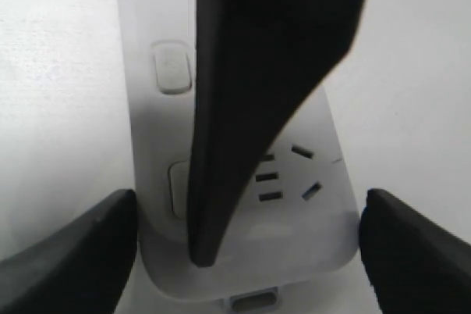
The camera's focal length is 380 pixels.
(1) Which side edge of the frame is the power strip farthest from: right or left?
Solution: Left.
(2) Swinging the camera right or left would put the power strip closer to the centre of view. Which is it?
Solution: Right.
